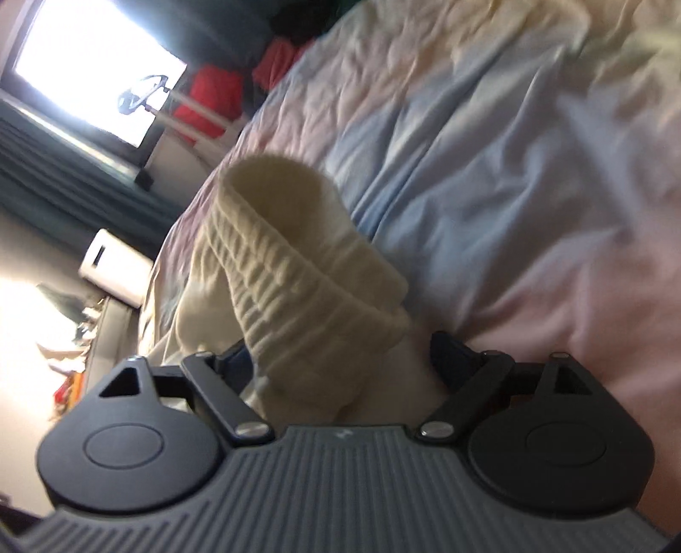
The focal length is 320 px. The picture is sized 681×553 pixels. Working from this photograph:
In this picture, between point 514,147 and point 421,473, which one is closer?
point 421,473

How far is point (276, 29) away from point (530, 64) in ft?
4.582

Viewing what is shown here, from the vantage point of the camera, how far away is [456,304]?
0.144m

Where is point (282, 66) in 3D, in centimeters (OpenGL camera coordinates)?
(-25.8, 80.8, -107.6)

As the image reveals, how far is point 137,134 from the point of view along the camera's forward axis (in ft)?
4.769

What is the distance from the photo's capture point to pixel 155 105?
0.923 meters

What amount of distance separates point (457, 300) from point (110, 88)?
6.556ft

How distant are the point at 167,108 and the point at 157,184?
0.707m

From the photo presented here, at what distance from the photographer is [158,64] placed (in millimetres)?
1184

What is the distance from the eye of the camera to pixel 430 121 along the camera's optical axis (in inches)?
8.35

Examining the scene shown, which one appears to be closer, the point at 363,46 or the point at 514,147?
the point at 514,147

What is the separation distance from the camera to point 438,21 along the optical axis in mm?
282

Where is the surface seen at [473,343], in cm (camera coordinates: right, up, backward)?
(5.6, -3.4, -13.0)

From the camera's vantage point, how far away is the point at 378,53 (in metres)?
0.345

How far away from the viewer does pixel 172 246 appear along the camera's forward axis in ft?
1.960

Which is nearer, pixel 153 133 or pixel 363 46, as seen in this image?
pixel 363 46

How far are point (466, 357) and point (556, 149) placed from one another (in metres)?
0.116
